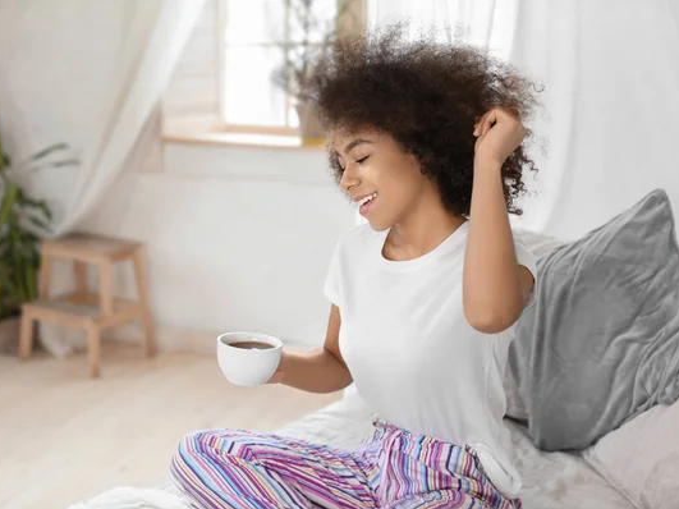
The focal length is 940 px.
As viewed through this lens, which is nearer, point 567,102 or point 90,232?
point 567,102

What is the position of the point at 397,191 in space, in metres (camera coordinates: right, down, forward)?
(0.08, -0.09, 1.36)

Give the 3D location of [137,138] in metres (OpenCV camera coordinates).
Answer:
(-0.72, -0.41, 3.36)

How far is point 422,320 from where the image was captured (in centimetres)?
135

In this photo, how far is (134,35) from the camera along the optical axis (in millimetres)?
3207

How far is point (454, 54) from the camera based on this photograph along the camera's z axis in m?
1.37

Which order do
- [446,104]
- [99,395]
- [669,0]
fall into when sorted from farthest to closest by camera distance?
1. [99,395]
2. [669,0]
3. [446,104]

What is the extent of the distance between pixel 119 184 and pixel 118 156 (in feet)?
0.88

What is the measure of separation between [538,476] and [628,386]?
0.79 ft

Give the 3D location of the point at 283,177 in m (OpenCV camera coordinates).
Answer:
(-0.20, -0.28, 3.36)

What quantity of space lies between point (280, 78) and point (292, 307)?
84 centimetres

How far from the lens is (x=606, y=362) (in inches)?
71.3

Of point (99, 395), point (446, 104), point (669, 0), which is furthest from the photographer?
point (99, 395)

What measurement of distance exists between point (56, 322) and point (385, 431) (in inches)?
92.0

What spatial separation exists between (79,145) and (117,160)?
35 centimetres

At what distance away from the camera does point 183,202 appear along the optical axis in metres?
3.53

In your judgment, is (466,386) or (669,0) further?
(669,0)

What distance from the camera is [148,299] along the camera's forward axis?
12.1 ft

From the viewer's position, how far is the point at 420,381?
4.41 feet

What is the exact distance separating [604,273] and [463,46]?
2.11 ft

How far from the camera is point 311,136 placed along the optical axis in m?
3.35

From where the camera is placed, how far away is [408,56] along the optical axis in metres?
1.36

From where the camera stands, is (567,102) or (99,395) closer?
(567,102)
